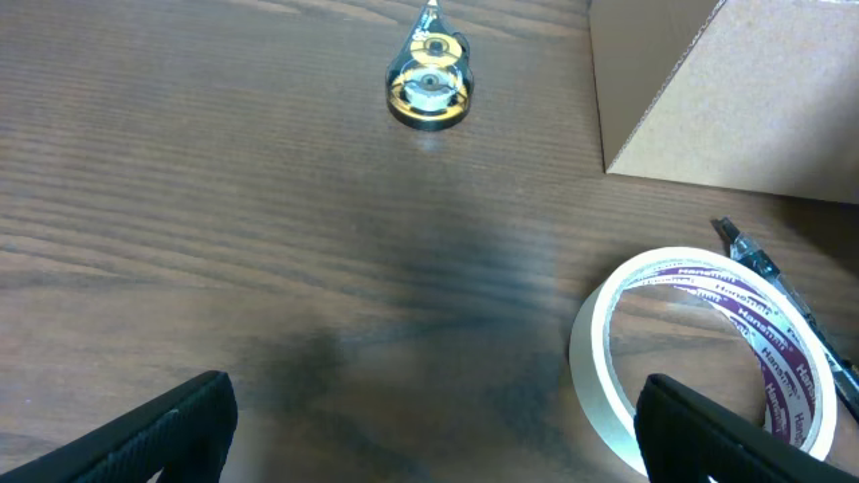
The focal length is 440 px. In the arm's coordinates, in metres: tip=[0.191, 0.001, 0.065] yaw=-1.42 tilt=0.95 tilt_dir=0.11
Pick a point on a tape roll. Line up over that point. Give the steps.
Tape roll: at (687, 269)
Spot straight below the gripper: (415, 429)
Error right in the picture ≈ 0.113 m
Error up in the picture ≈ 0.063 m
Picture right, in the arm's axes = (cos(yaw), sin(yaw)) = (cos(-1.42), sin(-1.42)) = (0.150, -0.989)
Picture up, in the arm's axes = (-sin(yaw), cos(yaw)) = (0.989, 0.150)
Move = error right × picture right + error up × picture up = 0.113 × (0.150, -0.989) + 0.063 × (0.989, 0.150) = (0.079, -0.102) m
New position = tip + move = (0.191, 0.001) + (0.079, -0.102) = (0.270, -0.101) m
Distance to move = √(0.079² + (-0.102)²) = 0.129 m
Lined up before moving (within 0.02 m)? 0.129 ≥ 0.02, so no
